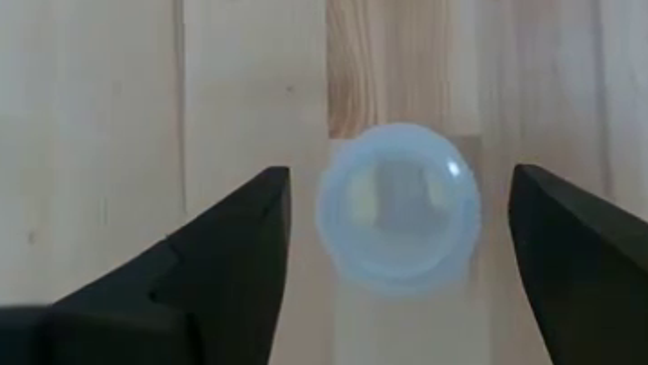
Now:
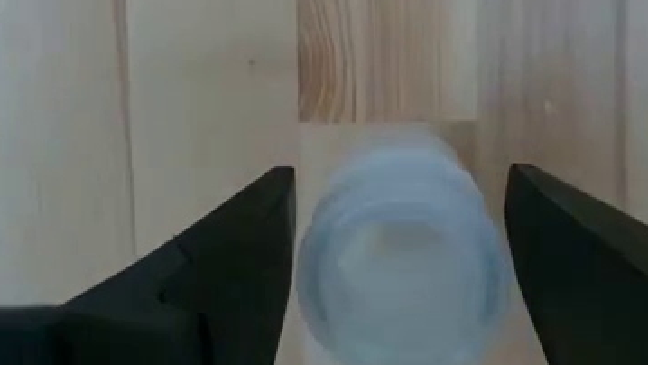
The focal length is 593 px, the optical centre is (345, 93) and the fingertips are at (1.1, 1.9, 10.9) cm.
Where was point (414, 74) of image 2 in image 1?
[426, 95]
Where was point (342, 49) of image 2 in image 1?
[364, 75]
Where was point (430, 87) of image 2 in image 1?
[440, 105]
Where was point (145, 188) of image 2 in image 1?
[196, 198]
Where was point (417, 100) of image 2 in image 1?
[429, 115]
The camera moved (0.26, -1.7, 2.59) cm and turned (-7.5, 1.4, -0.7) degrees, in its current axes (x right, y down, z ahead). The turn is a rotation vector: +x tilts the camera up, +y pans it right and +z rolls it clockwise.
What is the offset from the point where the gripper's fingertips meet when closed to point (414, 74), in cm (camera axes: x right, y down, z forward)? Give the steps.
Same point in image 1: (426, 95)
Lens distortion: small
Corrected for the turn = (426, 95) rotated by (7.5, -1.4, 0.7) degrees = (412, 18)
Parallax in y = 18 - 74 = -56 px
Pixels from centre = 18 - 93 = -75 px
Depth = (focal length * move down - pixels from centre * move ahead) / parallax = (593 * (-1.7) - (-75) * 2.59) / (-56) = (-1008.1 - (-194.25)) / (-56) = -813.85 / (-56) = 14.5 cm
Right of the camera = (x - centre x) * depth / focal length = (414 - 345) * 14.5 / 593 = 1.7 cm
Down from the camera = (y - centre y) * depth / focal length = (74 - 93) * 14.5 / 593 = -0.5 cm
From the fingertips = (right, down, depth) - fingertips = (1.7, -0.5, 14.5) - (1.1, 1.9, 10.9) = (0.6, -2.4, 3.6) cm
Between the fingers? no
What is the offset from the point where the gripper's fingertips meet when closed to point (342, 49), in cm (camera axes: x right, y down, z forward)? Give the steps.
Same point in image 1: (364, 75)
Lens distortion: small
Corrected for the turn = (364, 75) rotated by (7.5, -1.4, 0.7) degrees = (350, -3)
Parallax in y = -3 - 49 = -52 px
Pixels from centre = -3 - 93 = -96 px
Depth = (focal length * move down - pixels from centre * move ahead) / parallax = (593 * (-1.7) - (-96) * 2.59) / (-52) = (-1008.1 - (-248.64)) / (-52) = -759.46 / (-52) = 14.6 cm
Right of the camera = (x - centre x) * depth / focal length = (342 - 345) * 14.6 / 593 = -0.1 cm
Down from the camera = (y - centre y) * depth / focal length = (49 - 93) * 14.6 / 593 = -1.1 cm
From the fingertips = (right, down, depth) - fingertips = (-0.1, -1.1, 14.6) - (1.1, 1.9, 10.9) = (-1.2, -3.0, 3.7) cm
Between the fingers? no
